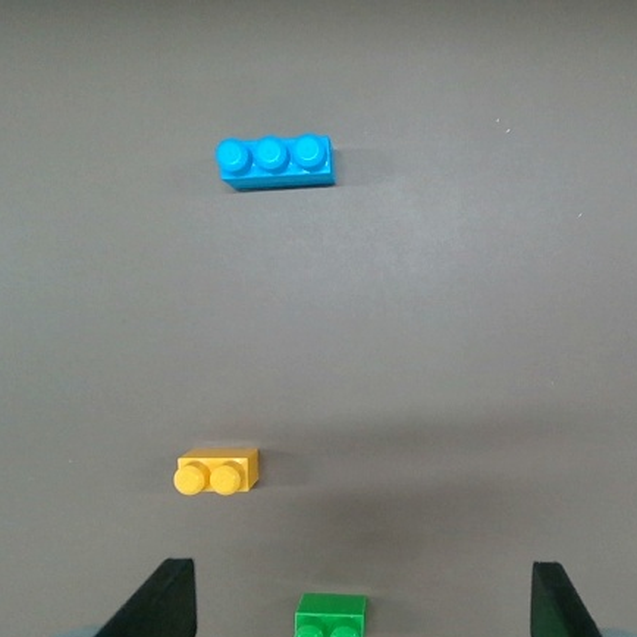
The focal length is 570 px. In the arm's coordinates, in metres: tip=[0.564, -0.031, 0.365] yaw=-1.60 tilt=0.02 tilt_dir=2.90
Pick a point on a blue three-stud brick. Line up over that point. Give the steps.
Blue three-stud brick: at (276, 159)
Going straight down, the gripper lands at: (393, 380)
Gap right in the image ≈ -0.092 m
Gap up in the image ≈ 0.192 m
Image right, in the arm's axes = (cos(yaw), sin(yaw)) = (cos(-1.60), sin(-1.60)) = (-0.029, -1.000)
Image up, in the arm's axes = (-sin(yaw), cos(yaw)) = (1.000, -0.029)
Move = gap right * image right + gap up * image up = -0.092 * (-0.029, -1.000) + 0.192 * (1.000, -0.029) = (0.195, 0.086) m
Target = tip + move = (0.564, -0.031) + (0.195, 0.086) = (0.759, 0.055) m
Length of the move = sqrt(0.195^2 + 0.086^2) = 0.213 m
Lined up before the move (within 0.02 m)? 0.213 >= 0.02, so no
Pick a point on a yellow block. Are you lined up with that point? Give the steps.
Yellow block: at (216, 471)
Going straight down, the gripper lands at: (393, 380)
Gap right in the image ≈ -0.151 m
Gap up in the image ≈ -0.067 m
Image right, in the arm's axes = (cos(yaw), sin(yaw)) = (cos(-1.60), sin(-1.60)) = (-0.029, -1.000)
Image up, in the arm's axes = (-sin(yaw), cos(yaw)) = (1.000, -0.029)
Move = gap right * image right + gap up * image up = -0.151 * (-0.029, -1.000) + (-0.067) * (1.000, -0.029) = (-0.063, 0.153) m
Target = tip + move = (0.564, -0.031) + (-0.063, 0.153) = (0.501, 0.122) m
Length of the move = sqrt((-0.063)^2 + 0.153^2) = 0.165 m
Lined up (within 0.02 m)? 0.165 >= 0.02, so no
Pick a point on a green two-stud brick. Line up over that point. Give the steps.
Green two-stud brick: at (330, 623)
Going straight down, the gripper lands at: (393, 380)
Gap right in the image ≈ -0.060 m
Gap up in the image ≈ -0.215 m
Image right, in the arm's axes = (cos(yaw), sin(yaw)) = (cos(-1.60), sin(-1.60)) = (-0.029, -1.000)
Image up, in the arm's axes = (-sin(yaw), cos(yaw)) = (1.000, -0.029)
Move = gap right * image right + gap up * image up = -0.060 * (-0.029, -1.000) + (-0.215) * (1.000, -0.029) = (-0.213, 0.066) m
Target = tip + move = (0.564, -0.031) + (-0.213, 0.066) = (0.351, 0.035) m
Length of the move = sqrt((-0.213)^2 + 0.066^2) = 0.223 m
Lined up before the move (within 0.02 m)? 0.223 >= 0.02, so no
